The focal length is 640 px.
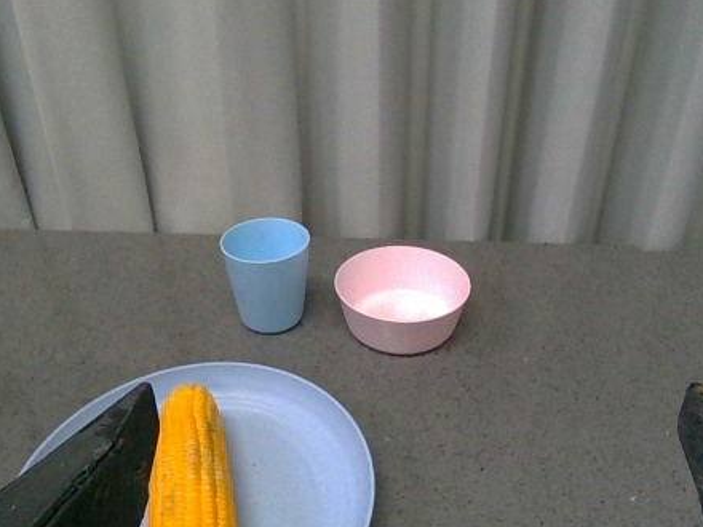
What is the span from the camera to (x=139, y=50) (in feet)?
2.09

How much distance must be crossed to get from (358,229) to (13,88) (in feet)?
1.30

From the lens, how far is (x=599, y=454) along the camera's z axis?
17.58 inches

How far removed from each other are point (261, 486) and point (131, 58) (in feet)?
1.48

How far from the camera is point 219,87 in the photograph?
2.076 ft

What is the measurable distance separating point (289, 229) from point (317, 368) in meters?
0.13

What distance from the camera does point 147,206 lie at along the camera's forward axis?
2.379 feet

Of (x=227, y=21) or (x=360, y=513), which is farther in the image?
(x=227, y=21)

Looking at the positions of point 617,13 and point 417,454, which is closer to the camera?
point 417,454

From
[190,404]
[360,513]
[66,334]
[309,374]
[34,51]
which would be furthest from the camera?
[34,51]

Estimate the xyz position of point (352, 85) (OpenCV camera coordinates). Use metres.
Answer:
(0.001, -0.181, 0.642)

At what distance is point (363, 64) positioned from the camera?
0.63 metres

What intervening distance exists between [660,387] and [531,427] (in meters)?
0.12

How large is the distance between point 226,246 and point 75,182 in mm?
257

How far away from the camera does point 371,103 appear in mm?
647

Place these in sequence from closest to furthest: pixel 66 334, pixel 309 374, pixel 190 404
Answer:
pixel 190 404 < pixel 309 374 < pixel 66 334

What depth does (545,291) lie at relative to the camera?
24.79 inches

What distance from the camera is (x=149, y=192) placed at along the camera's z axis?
721 mm

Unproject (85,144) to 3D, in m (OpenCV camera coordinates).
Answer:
(-0.280, -0.126, 0.668)

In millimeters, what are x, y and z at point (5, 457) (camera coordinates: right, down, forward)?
(-245, 138, 450)

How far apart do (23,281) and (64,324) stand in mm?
103

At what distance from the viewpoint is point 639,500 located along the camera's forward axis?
0.41 metres

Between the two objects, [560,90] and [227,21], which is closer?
[227,21]
